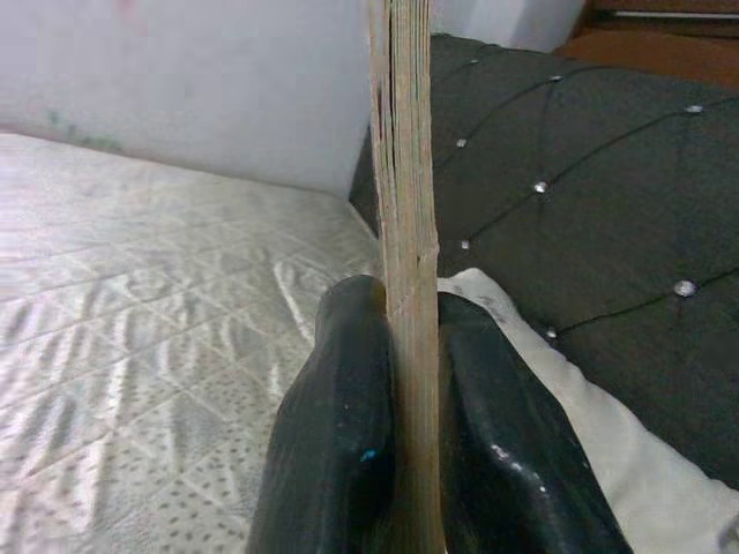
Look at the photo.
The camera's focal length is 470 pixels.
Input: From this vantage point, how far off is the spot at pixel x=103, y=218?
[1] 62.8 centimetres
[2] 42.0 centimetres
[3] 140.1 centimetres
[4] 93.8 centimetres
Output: 4
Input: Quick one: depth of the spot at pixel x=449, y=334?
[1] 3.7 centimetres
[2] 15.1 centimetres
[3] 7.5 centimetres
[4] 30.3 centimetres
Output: 3
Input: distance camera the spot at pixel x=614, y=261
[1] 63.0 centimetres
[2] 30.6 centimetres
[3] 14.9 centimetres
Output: 1
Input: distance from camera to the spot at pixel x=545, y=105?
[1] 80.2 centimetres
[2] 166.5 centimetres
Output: 1
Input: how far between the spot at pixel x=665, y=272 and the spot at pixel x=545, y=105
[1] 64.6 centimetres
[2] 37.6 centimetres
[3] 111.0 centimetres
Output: 2
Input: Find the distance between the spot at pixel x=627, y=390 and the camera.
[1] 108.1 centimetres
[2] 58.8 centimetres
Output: 2
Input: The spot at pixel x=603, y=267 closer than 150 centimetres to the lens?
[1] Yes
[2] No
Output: 1
